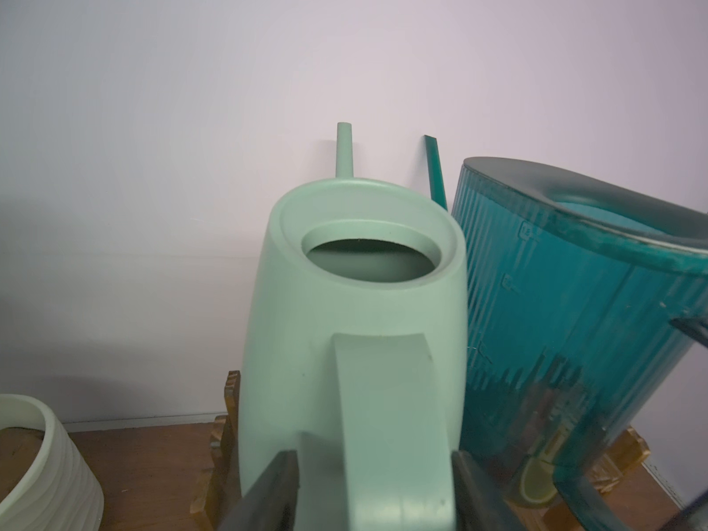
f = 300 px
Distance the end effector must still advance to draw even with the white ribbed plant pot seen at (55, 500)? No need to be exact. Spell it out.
twelve centimetres
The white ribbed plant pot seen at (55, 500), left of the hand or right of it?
left
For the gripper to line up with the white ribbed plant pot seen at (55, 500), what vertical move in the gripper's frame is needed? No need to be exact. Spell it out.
down: twenty-three centimetres
